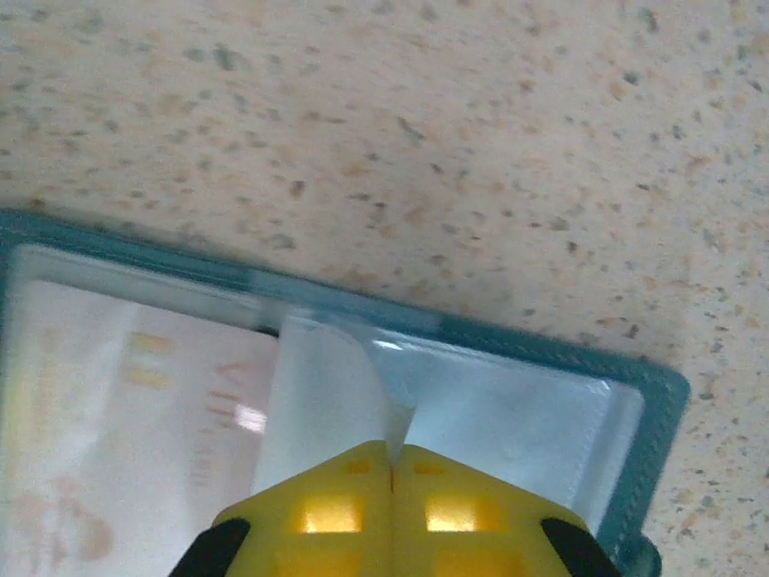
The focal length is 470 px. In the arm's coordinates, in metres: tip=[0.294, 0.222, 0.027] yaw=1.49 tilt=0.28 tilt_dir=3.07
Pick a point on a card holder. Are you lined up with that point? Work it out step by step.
Card holder: pixel (643, 403)
Where the gripper would land: (393, 438)
Offset right in the picture ≈ 0.058 m
Offset up in the picture ≈ 0.006 m
Picture right, in the arm's axes = (cos(yaw), sin(yaw)) = (cos(1.49), sin(1.49)) = (0.081, 0.997)
Picture up, in the arm's axes = (-sin(yaw), cos(yaw)) = (-0.997, 0.081)
Move = offset right × picture right + offset up × picture up = 0.058 × (0.081, 0.997) + 0.006 × (-0.997, 0.081) = (-0.001, 0.058) m
Target = tip + move = (0.294, 0.222) + (-0.001, 0.058) = (0.293, 0.280) m
Length of the move = √((-0.001)² + 0.058²) = 0.058 m
Lined up (within 0.02 m)? 0.058 ≥ 0.02, so no
